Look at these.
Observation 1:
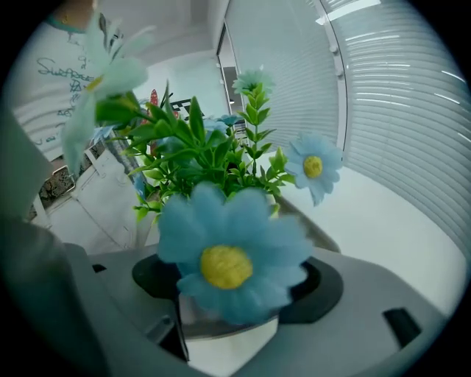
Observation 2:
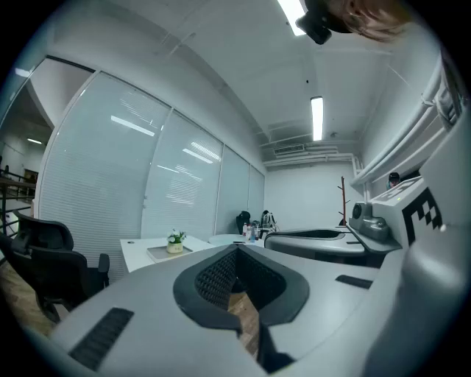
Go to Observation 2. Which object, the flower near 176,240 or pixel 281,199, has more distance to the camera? Pixel 281,199
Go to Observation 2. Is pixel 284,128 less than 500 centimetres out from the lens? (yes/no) Yes
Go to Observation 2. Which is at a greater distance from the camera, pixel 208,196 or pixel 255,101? Pixel 255,101
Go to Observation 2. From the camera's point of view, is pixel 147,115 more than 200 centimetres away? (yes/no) No
